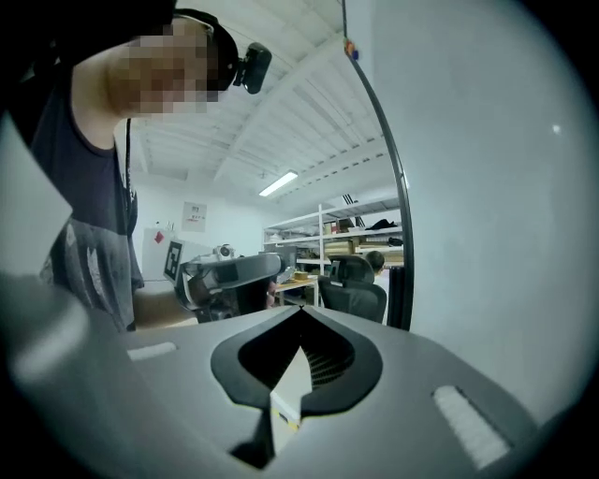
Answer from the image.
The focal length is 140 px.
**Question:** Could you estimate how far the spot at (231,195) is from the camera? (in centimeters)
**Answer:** 283 cm

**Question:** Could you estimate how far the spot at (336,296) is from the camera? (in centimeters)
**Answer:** 83 cm

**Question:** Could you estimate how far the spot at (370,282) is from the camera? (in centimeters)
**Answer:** 67 cm

